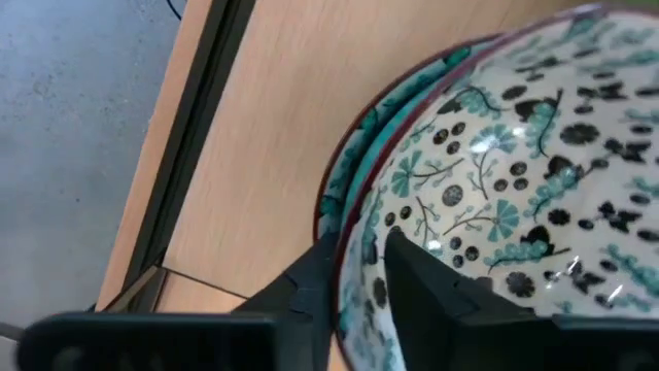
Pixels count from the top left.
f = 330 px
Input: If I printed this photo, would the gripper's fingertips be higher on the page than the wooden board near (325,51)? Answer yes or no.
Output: no
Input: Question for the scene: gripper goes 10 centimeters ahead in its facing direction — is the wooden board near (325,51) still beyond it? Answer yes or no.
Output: no
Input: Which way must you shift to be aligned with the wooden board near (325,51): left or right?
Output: left
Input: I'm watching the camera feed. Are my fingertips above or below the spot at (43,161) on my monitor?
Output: below
